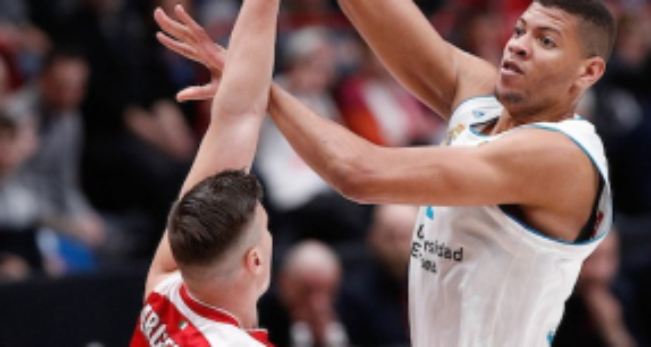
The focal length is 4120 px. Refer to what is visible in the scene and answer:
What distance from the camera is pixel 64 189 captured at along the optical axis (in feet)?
62.6

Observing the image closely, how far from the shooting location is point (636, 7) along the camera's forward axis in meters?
22.4

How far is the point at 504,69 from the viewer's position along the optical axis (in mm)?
10142

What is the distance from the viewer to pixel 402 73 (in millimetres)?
10885

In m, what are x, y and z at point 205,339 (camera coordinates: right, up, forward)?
(-0.25, -0.35, 8.65)

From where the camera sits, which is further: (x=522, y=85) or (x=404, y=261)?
(x=404, y=261)

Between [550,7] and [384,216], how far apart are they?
22.4ft

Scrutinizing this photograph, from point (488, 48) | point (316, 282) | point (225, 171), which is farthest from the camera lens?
point (488, 48)

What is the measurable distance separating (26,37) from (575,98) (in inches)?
392

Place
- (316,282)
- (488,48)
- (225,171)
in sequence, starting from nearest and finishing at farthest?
(225,171)
(316,282)
(488,48)

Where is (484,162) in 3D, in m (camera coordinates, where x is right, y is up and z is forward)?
(0.37, 0.03, 9.57)

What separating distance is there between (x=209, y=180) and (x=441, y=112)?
7.69 feet

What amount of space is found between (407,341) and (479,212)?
6.98 metres

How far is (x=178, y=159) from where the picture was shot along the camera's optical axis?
1928cm

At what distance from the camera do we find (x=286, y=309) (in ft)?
54.2

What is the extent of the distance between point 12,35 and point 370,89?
182 centimetres

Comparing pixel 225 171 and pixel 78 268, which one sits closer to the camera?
pixel 225 171

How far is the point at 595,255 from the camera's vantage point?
17.1 m

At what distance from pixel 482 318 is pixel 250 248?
1589 millimetres

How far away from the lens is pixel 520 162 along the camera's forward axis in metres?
9.69

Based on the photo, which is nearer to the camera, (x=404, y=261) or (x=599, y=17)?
(x=599, y=17)

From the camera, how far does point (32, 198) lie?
18.8m

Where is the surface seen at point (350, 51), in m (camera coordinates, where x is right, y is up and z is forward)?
(0.13, 0.63, 21.22)
